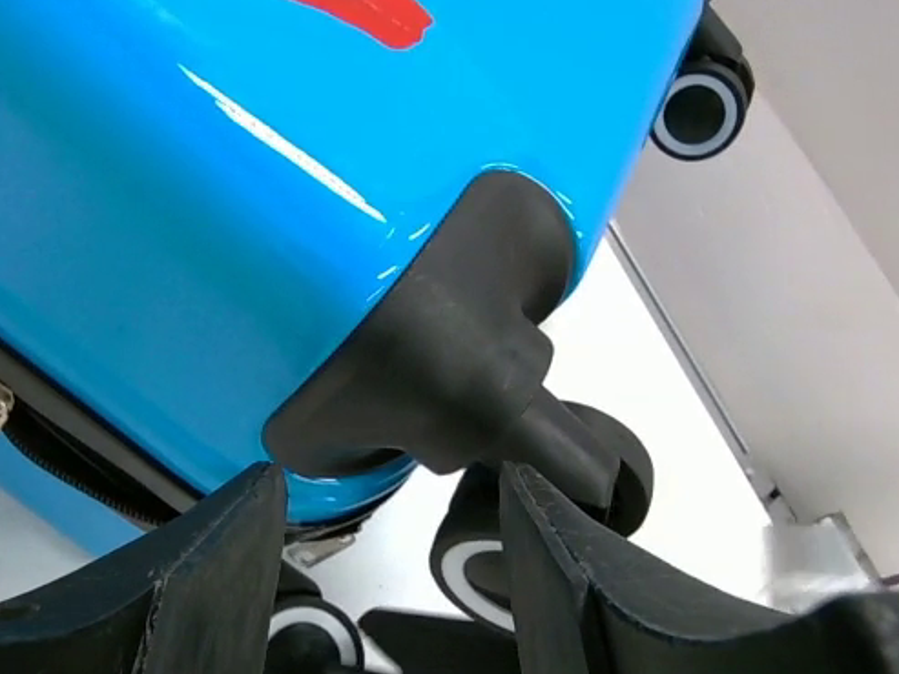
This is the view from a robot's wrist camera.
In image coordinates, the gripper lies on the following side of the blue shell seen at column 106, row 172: right.
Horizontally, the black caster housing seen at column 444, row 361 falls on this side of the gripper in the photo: right
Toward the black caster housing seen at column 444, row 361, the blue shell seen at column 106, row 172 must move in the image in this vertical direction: down.
